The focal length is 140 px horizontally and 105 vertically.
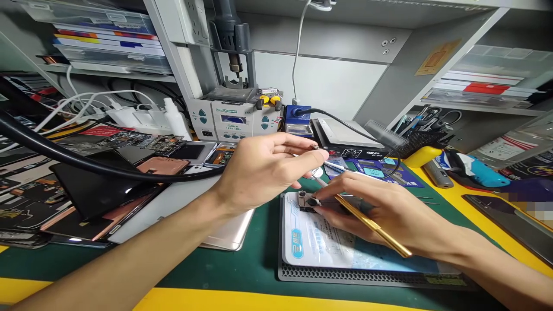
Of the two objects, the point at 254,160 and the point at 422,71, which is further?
the point at 422,71

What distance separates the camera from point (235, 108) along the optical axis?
0.891 ft

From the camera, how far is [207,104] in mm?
275

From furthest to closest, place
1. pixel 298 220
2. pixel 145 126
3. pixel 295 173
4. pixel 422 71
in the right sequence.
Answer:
pixel 145 126 → pixel 422 71 → pixel 298 220 → pixel 295 173

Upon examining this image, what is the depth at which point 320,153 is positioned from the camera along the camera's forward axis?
0.132m

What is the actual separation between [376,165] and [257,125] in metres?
0.311

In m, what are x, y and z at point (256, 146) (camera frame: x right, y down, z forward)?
(-0.016, -0.011, 0.124)

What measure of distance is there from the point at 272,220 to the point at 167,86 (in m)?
0.514

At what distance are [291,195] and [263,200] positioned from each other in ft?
0.359

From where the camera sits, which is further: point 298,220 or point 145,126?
point 145,126

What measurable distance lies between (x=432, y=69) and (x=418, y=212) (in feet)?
1.240

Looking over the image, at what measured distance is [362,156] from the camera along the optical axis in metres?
0.346

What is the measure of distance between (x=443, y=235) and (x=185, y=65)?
518mm

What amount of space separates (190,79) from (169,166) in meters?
0.271

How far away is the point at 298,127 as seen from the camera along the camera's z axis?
38.6 centimetres

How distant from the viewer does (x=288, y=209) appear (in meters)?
0.185

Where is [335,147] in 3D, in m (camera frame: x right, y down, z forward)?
(0.145, -0.024, 0.329)

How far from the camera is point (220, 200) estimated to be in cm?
10.9

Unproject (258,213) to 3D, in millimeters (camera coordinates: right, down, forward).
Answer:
(-24, 117, 211)

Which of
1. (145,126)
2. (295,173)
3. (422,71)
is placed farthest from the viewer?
(145,126)

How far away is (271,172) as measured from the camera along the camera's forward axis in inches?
4.07

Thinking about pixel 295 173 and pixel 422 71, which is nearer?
pixel 295 173

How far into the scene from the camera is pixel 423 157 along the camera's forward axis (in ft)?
1.079
